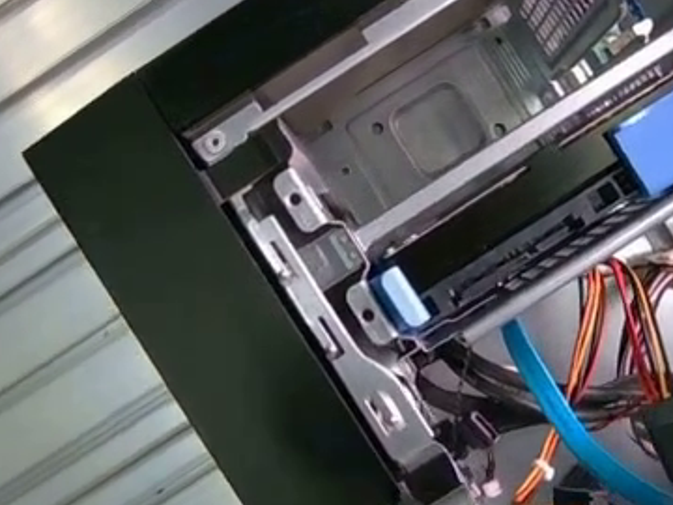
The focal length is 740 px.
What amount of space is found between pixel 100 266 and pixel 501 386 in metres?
0.158

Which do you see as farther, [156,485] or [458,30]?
[156,485]

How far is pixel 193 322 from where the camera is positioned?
0.184 m

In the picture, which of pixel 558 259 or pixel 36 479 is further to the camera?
pixel 36 479

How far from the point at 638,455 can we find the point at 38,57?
0.347 m

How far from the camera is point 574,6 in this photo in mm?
267

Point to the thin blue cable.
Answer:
[582, 432]

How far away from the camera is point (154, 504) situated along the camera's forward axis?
0.365 m

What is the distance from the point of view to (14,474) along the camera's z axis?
1.218 feet

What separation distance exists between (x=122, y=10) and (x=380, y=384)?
10.28 inches

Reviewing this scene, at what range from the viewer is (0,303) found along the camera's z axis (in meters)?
0.372

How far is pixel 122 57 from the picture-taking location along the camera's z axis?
36.5 cm

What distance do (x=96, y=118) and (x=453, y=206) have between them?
0.314 feet

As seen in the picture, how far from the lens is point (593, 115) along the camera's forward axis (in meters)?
0.197

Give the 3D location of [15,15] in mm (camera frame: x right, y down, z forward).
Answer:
(-157, -116, 369)

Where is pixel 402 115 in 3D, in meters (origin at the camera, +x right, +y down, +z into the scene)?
(0.032, -0.065, 0.348)

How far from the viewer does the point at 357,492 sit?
0.181 m

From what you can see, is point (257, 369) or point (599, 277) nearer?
point (257, 369)
